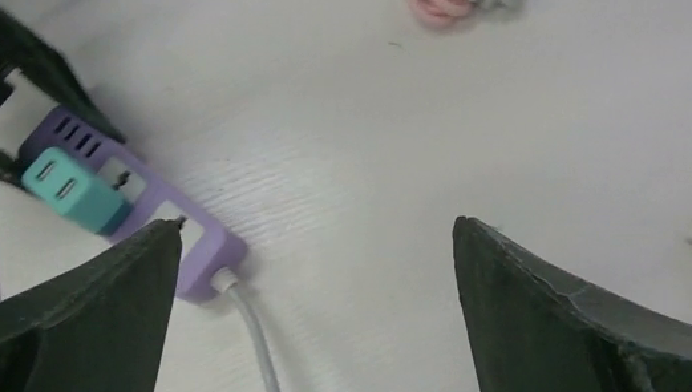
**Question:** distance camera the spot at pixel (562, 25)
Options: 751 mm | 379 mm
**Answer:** 379 mm

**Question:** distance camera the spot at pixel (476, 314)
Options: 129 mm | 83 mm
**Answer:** 129 mm

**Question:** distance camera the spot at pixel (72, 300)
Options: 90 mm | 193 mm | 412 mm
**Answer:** 90 mm

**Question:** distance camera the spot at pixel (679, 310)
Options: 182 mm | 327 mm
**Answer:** 327 mm

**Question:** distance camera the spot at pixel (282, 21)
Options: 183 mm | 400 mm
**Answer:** 400 mm

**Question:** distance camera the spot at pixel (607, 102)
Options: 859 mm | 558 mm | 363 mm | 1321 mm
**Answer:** 363 mm

